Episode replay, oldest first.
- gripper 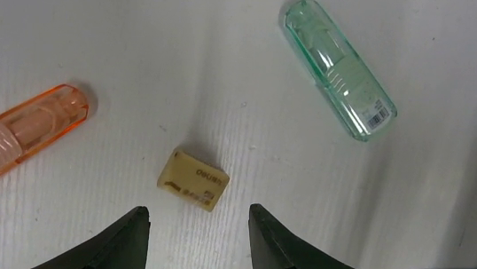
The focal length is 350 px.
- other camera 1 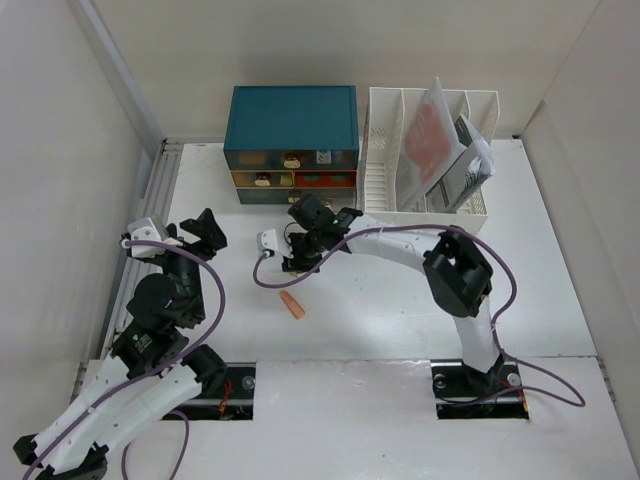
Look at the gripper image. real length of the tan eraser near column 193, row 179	3 cm
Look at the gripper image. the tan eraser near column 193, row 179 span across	2 cm
